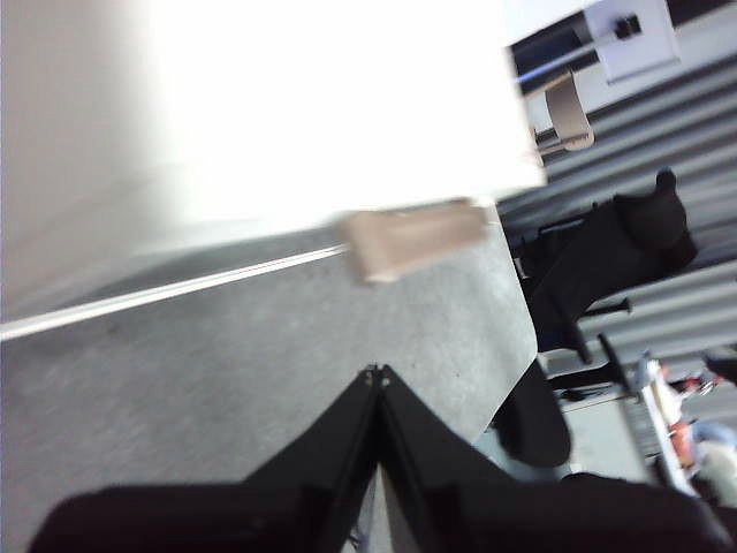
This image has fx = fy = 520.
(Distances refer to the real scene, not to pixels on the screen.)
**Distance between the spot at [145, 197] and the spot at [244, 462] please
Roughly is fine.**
11 inches.

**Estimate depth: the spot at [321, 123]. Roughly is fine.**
6 inches.

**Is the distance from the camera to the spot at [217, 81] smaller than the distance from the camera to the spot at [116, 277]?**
Yes.

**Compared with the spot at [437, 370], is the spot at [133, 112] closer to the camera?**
Yes.

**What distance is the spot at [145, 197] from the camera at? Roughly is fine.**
4 inches.

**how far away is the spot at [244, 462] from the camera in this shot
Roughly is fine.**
14 inches.

